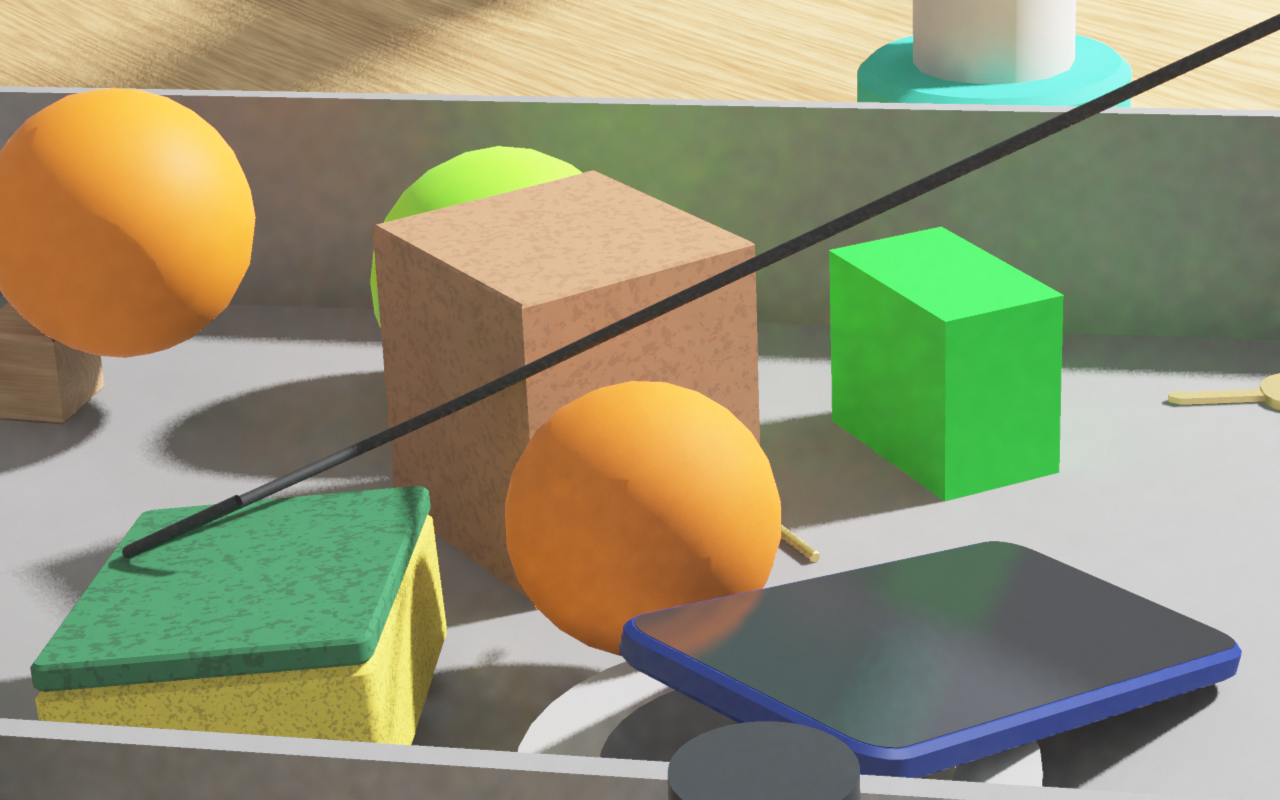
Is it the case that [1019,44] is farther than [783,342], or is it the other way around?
[1019,44]

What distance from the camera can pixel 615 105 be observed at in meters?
0.863

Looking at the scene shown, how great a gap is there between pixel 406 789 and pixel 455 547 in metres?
0.240

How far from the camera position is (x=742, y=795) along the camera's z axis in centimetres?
42.4

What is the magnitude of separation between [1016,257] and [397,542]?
0.960 ft

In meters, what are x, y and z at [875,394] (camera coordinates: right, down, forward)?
(0.067, -0.002, 0.781)

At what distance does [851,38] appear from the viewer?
1186 mm

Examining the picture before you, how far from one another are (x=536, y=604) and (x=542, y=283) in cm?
8.9

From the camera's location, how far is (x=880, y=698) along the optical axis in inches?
22.43

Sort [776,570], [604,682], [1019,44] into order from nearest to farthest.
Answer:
[604,682]
[776,570]
[1019,44]

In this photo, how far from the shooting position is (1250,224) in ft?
2.752

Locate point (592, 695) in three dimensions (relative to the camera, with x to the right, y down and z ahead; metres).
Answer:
(-0.011, 0.066, 0.618)

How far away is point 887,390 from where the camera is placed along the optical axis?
77.4cm

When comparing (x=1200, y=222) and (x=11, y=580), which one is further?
(x=1200, y=222)

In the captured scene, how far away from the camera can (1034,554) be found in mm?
688

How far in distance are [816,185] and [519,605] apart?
0.210 m

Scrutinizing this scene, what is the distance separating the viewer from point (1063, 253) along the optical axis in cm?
85.4

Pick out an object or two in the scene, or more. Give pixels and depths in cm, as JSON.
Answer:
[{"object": "sponge", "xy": [260, 623], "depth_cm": 58.8}]
